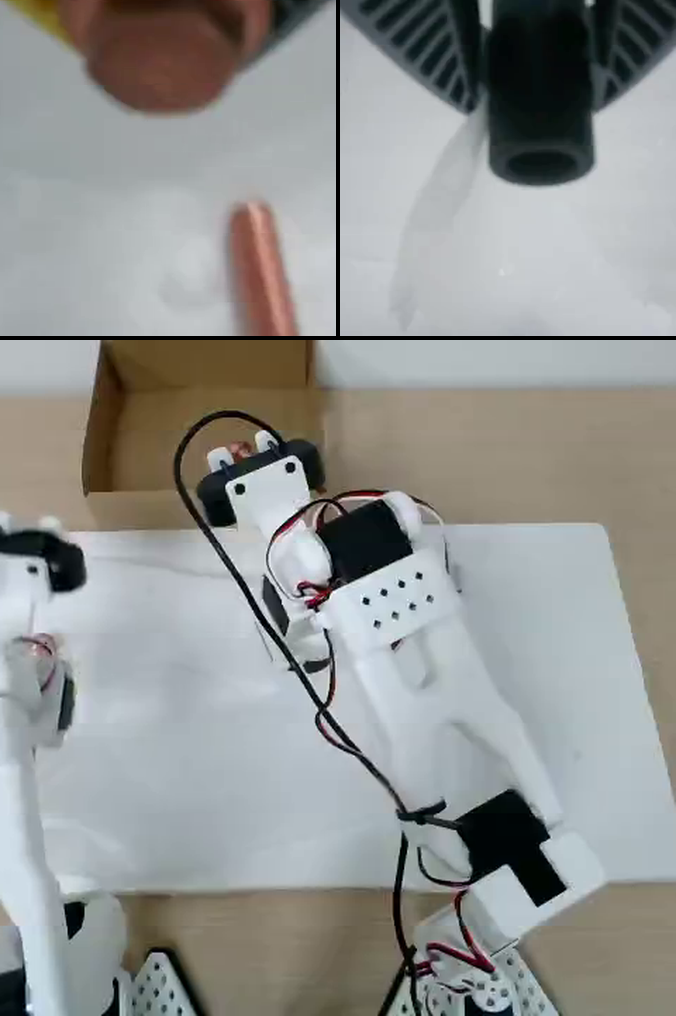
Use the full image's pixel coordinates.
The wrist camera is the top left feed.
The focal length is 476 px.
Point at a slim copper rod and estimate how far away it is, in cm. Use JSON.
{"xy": [272, 323], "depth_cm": 19.7}
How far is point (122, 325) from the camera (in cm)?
21.2
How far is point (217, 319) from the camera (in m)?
0.205
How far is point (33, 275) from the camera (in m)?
0.213
